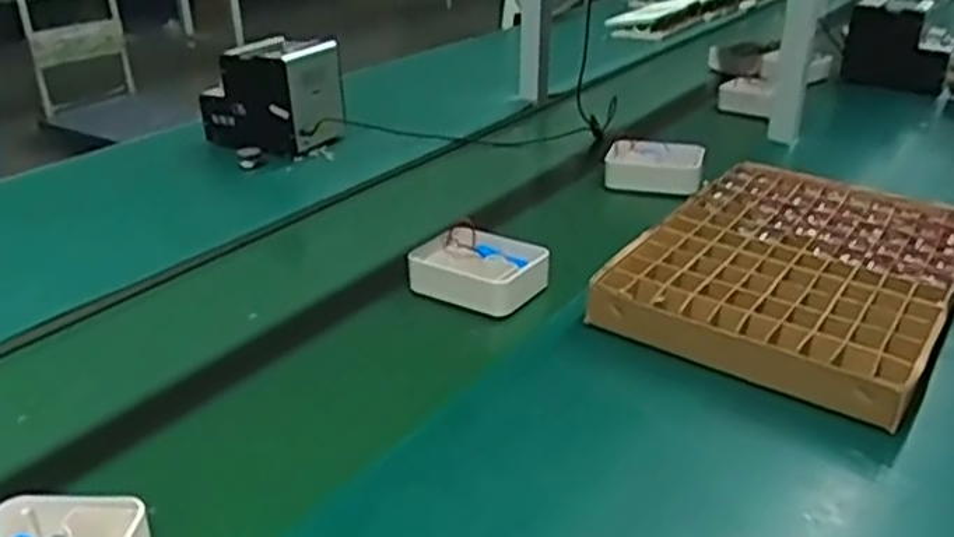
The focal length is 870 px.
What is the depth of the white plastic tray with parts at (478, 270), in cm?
92.8
